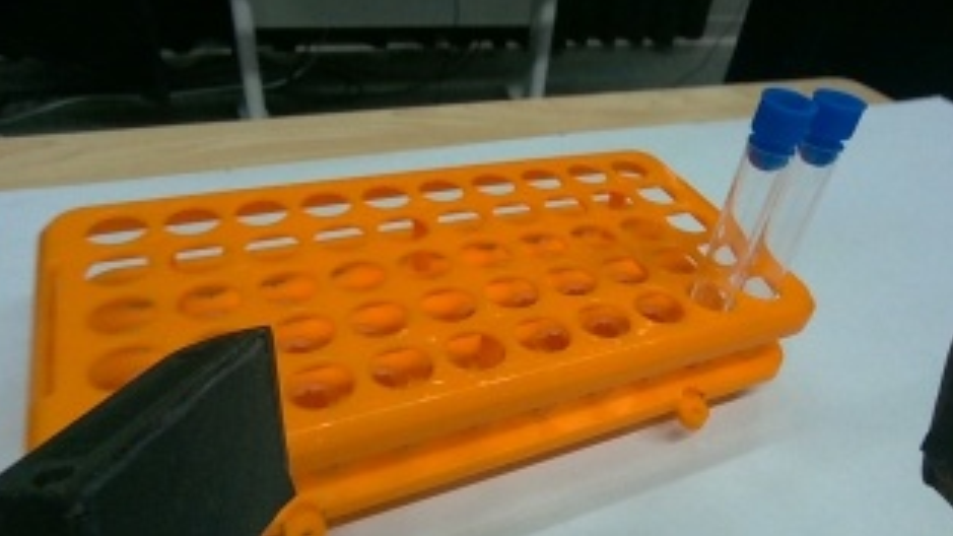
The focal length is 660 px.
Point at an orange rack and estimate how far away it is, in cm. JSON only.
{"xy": [467, 290], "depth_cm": 21.7}
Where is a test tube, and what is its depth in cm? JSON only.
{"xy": [787, 108], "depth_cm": 18.4}
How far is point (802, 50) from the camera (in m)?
1.352
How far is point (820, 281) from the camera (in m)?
0.341
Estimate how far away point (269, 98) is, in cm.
177.4
